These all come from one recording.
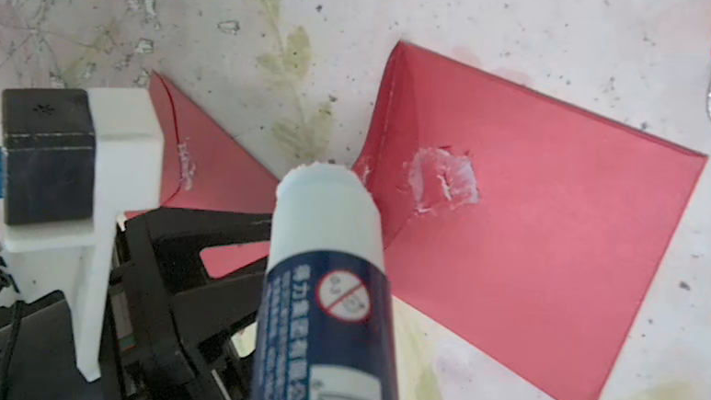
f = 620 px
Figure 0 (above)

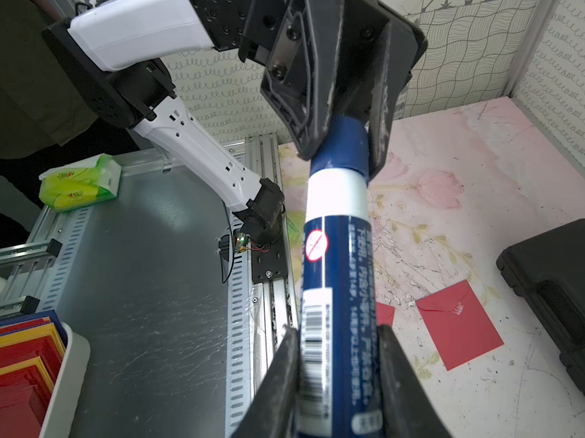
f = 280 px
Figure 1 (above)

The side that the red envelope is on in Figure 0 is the right.
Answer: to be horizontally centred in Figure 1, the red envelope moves left.
